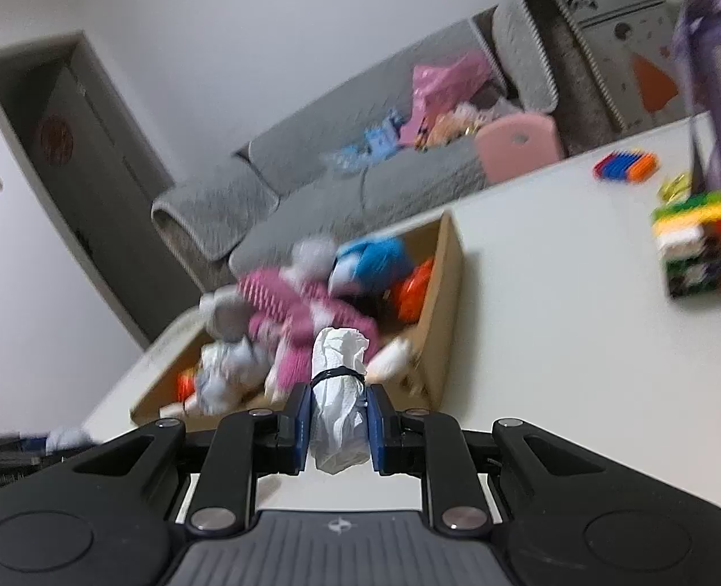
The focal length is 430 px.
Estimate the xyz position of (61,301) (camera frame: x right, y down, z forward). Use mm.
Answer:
(-1157, 28, 1355)

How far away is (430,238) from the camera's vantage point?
1.329 feet

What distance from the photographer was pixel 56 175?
202.2 centimetres

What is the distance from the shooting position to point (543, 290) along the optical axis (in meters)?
0.30

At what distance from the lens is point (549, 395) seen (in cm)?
21.6

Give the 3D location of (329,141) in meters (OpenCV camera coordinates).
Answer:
(-0.122, -0.624, 1.675)

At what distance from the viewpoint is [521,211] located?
16.73 inches

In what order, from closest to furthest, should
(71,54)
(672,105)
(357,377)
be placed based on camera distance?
(357,377)
(672,105)
(71,54)

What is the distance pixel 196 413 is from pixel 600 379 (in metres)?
0.34

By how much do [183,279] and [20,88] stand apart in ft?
5.25

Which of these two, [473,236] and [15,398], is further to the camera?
[15,398]

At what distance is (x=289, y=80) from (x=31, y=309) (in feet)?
4.69

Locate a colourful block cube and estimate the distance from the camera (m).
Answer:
(699, 244), 0.166 m

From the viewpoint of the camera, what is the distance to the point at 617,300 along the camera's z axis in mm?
242

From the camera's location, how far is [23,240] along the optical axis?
124.9 centimetres

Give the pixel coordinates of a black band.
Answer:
(338, 373)

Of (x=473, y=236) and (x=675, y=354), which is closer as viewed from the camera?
(x=675, y=354)

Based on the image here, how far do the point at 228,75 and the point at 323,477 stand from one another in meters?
1.96

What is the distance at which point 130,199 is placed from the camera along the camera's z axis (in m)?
2.04
